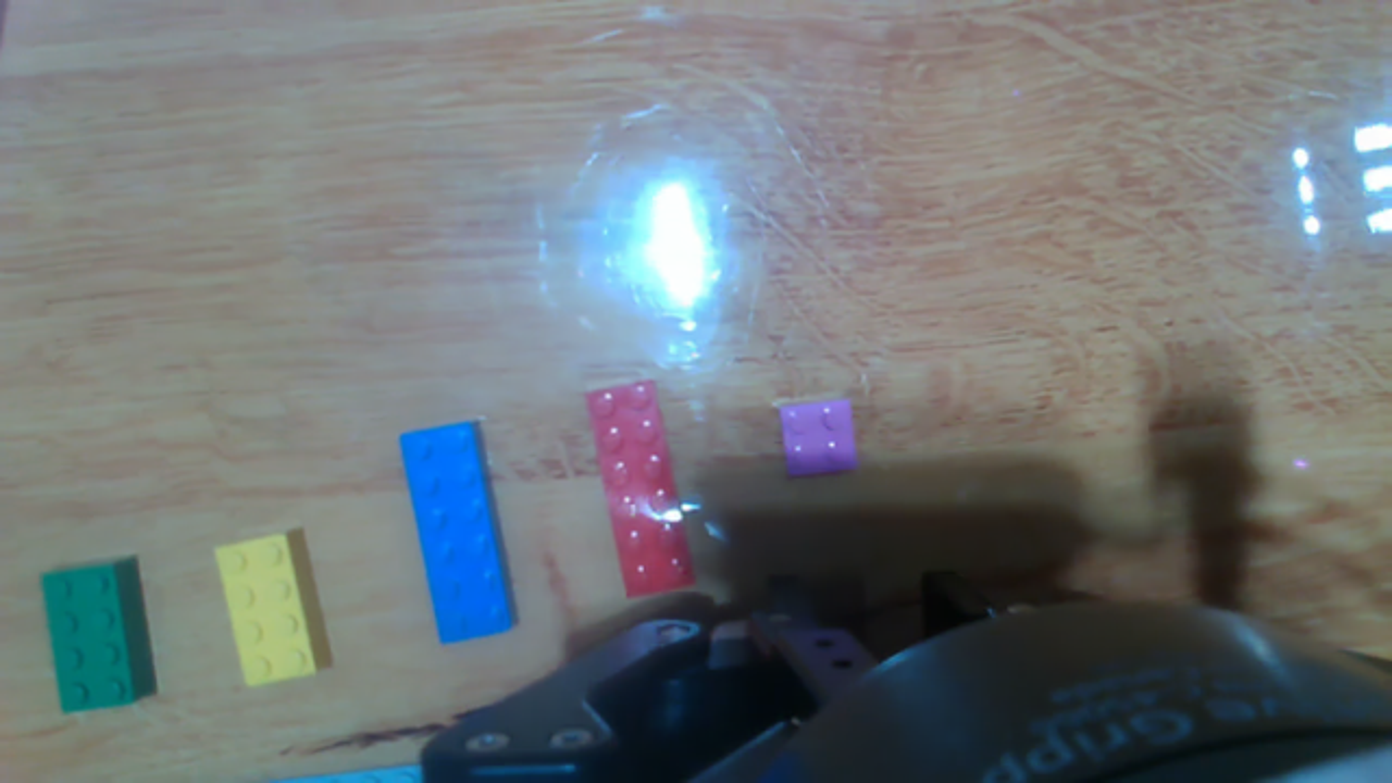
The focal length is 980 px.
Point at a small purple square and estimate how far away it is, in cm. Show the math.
Location: (818, 438)
Endpoints: (814, 402), (822, 472)
Apparent size = sqrt((822 - 814)**2 + (472 - 402)**2) = 70 px
True size ~ 1.7 cm
Depth = focal length * true size / apparent size = 980 * 1.7 / 70 = 23.8 cm
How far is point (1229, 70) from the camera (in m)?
0.23
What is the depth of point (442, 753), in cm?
10.9
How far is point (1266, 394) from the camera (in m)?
0.23
